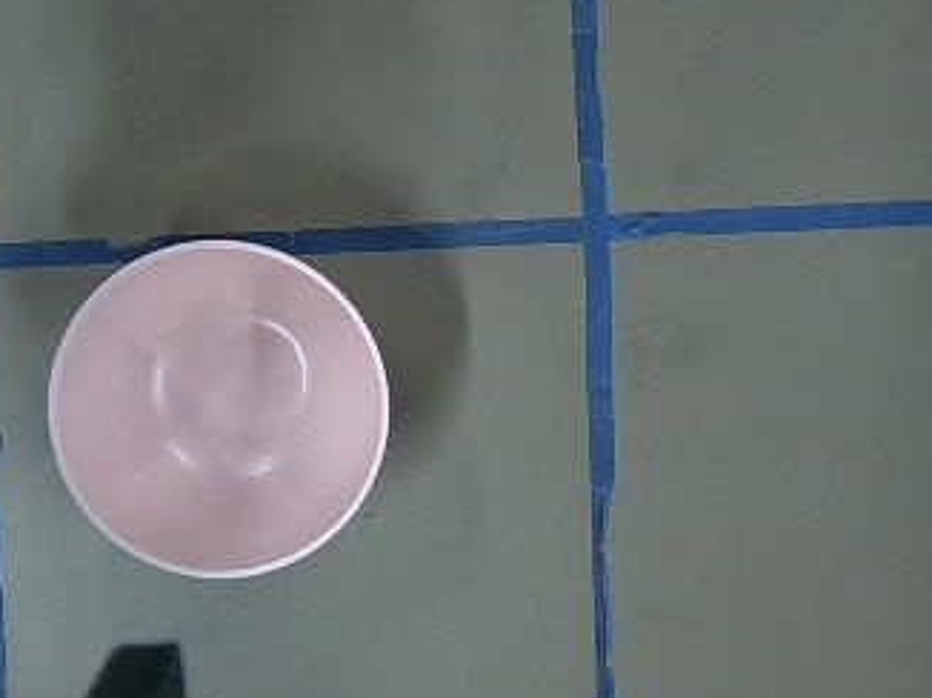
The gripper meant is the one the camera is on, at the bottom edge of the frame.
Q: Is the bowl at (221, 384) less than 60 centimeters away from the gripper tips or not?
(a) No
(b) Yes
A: b
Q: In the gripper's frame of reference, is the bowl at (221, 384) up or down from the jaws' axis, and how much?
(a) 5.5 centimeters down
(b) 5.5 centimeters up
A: a
